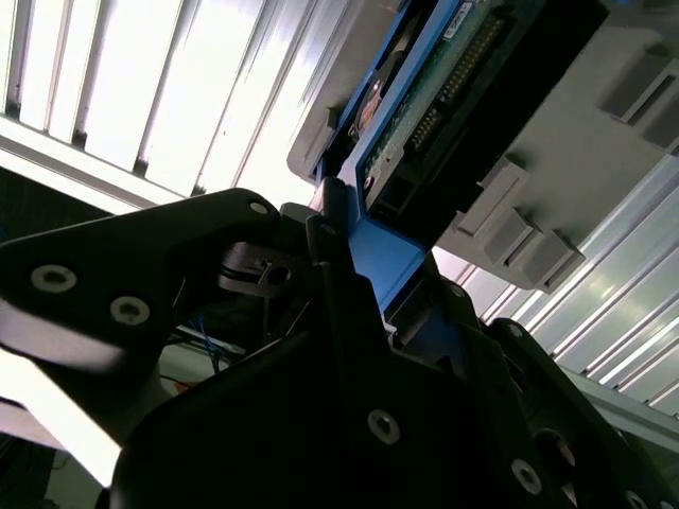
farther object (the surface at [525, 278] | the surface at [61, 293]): the surface at [525, 278]
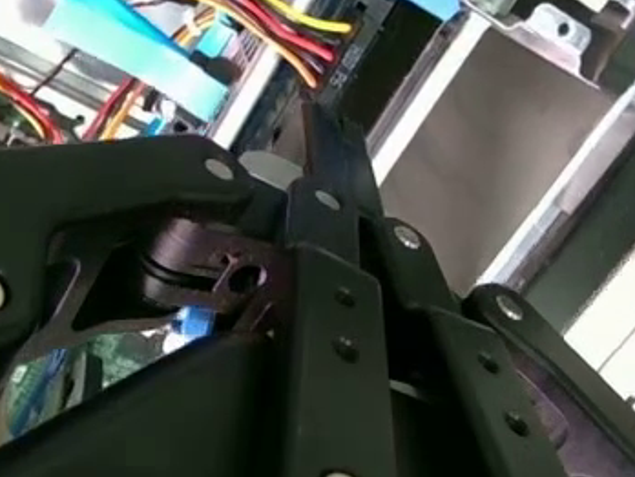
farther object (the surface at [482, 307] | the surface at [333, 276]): the surface at [482, 307]
